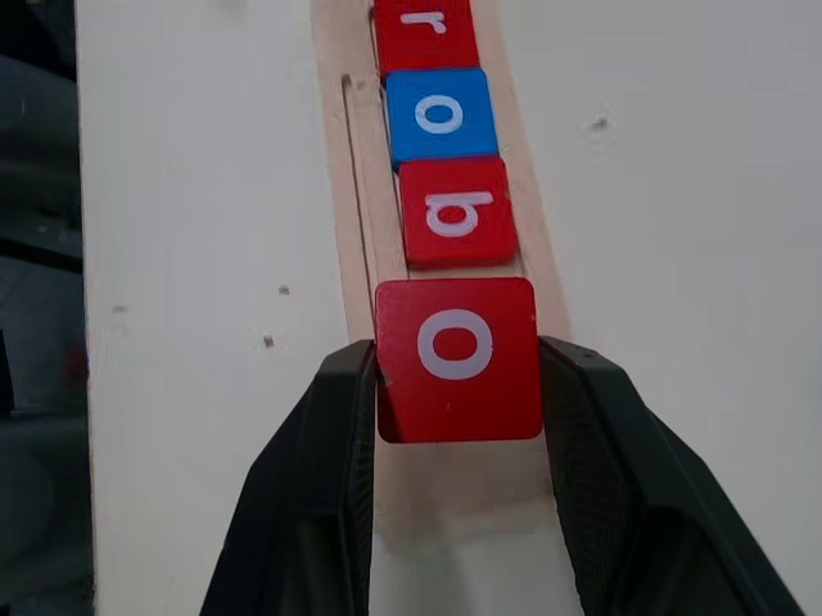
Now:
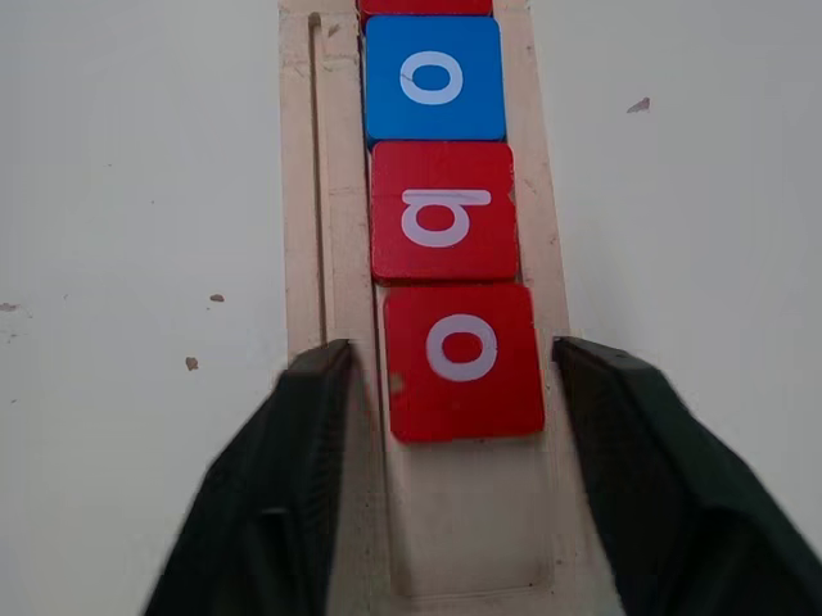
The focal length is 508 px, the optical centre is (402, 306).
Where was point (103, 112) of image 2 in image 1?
[187, 158]
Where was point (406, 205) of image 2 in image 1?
[428, 207]
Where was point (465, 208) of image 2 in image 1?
[474, 206]
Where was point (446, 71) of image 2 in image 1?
[449, 108]
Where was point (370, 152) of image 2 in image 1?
[396, 172]
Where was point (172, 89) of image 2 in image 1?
[239, 137]
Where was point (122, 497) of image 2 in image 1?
[219, 453]
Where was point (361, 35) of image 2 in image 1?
[382, 87]
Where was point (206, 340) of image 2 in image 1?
[278, 324]
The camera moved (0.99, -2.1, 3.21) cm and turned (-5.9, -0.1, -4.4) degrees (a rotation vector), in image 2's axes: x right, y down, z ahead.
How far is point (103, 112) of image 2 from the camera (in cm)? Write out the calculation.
In image 1: (187, 158)
Lens distortion: small
With the camera's turn undone = (187, 158) rotated by (5.9, 0.1, 4.4) degrees = (194, 83)
Shift in x = 194 - 103 = 91 px
Pixels from centre = 194 - 402 = -208 px
Depth = (focal length * move right - pixels from centre * move ahead) / shift = (508 * 0.99 - (-208) * 3.21) / 91 = (502.92 - (-667.68)) / 91 = 1170.6 / 91 = 12.9 cm
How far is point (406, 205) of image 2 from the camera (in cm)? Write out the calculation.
In image 1: (428, 207)
Lens distortion: small
With the camera's turn undone = (428, 207) rotated by (5.9, 0.1, 4.4) degrees = (439, 154)
Shift in y = 154 - 205 = -51 px
Pixels from centre = 154 - 306 = -152 px
Depth = (focal length * move down - pixels from centre * move ahead) / shift = (508 * (-2.1) - (-152) * 3.21) / (-51) = (-1066.8 - (-487.92)) / (-51) = -578.88 / (-51) = 11.4 cm
